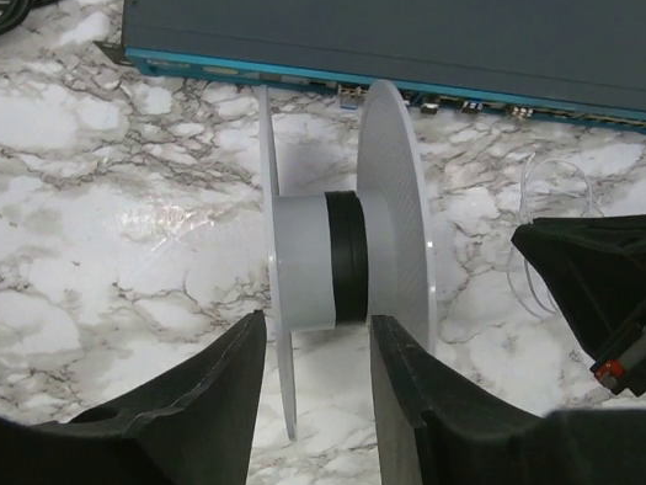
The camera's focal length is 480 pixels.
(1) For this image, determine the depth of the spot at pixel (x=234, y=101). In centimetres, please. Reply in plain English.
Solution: Seen from the camera, the spot at pixel (x=234, y=101) lies at a depth of 38.5 cm.
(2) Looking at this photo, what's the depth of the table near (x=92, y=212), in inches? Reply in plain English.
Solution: The estimated depth of the table near (x=92, y=212) from the camera is 14.9 in.
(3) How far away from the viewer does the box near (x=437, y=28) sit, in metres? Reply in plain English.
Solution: The box near (x=437, y=28) has a depth from the camera of 0.352 m.
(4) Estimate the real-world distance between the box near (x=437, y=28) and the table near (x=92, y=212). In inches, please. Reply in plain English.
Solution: Between the box near (x=437, y=28) and the table near (x=92, y=212), the distance is 11.5 in.
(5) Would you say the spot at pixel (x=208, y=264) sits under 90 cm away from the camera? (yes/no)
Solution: yes
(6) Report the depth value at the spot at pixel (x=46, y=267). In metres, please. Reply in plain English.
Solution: The spot at pixel (x=46, y=267) has a depth from the camera of 0.375 m.
